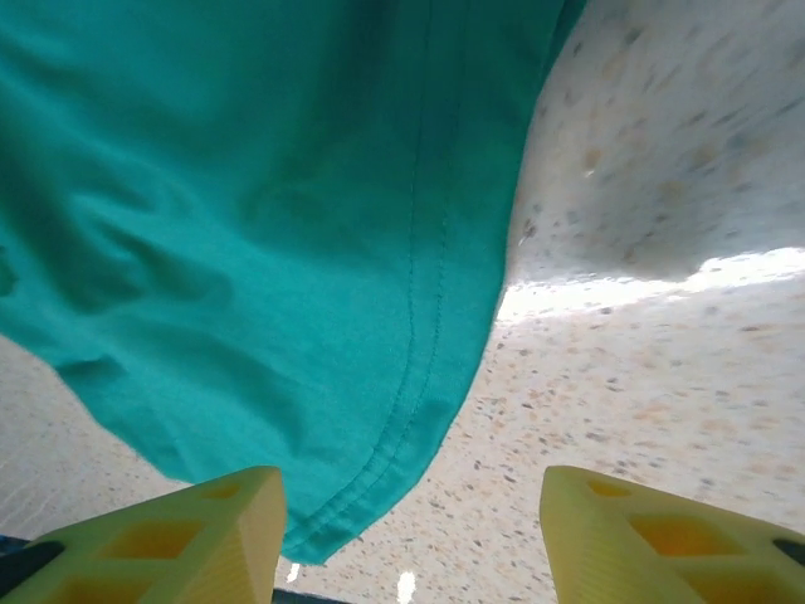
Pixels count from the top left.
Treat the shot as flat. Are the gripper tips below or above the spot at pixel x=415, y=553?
In the shot, the gripper tips are above the spot at pixel x=415, y=553.
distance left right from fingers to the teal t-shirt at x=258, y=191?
3.4 centimeters to the left, roughly.
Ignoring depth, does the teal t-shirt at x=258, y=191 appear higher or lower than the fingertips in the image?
In the image, the teal t-shirt at x=258, y=191 appears higher than the fingertips.
